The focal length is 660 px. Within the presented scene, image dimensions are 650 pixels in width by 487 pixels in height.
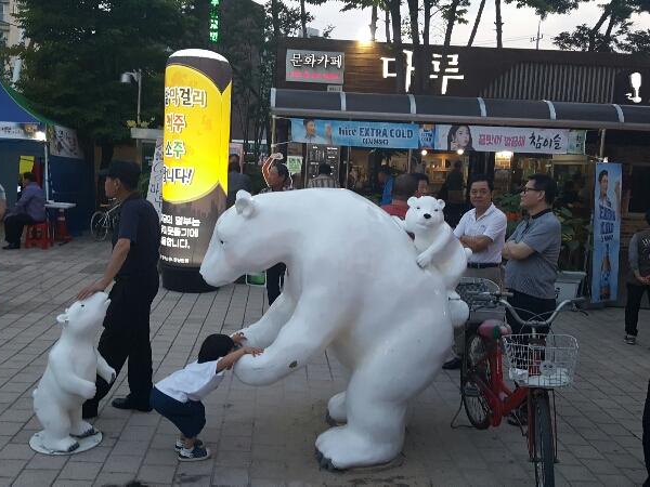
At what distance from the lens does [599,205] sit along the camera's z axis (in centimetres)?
902

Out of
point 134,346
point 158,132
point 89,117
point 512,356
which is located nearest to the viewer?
point 512,356

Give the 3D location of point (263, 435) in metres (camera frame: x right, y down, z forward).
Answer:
(-0.40, 1.25, 4.31)

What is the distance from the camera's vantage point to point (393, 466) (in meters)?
3.90

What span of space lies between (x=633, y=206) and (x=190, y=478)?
455 inches

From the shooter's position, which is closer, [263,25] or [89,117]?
[89,117]

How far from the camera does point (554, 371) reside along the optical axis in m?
3.37

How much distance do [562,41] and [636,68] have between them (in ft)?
32.8

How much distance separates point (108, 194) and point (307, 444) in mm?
2067

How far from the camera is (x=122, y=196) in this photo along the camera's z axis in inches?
173

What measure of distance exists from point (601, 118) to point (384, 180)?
11.4 feet

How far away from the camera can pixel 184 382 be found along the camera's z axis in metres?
3.66

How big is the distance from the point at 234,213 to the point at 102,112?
40.5 ft

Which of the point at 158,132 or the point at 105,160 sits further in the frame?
the point at 105,160

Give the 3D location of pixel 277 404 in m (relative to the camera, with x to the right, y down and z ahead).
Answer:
(-0.35, 1.19, 4.89)

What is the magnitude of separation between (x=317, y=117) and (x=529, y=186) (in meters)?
5.25

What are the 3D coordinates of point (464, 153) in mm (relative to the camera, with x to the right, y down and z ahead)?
(2761, -1794, 13190)

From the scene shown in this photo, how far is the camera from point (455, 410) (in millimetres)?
4983

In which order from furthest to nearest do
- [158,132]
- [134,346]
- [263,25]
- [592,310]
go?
[263,25], [158,132], [592,310], [134,346]

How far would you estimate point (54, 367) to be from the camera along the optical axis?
12.4 feet

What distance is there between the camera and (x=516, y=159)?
42.3 ft

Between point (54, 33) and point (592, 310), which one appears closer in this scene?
point (592, 310)

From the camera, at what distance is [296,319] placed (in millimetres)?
3585
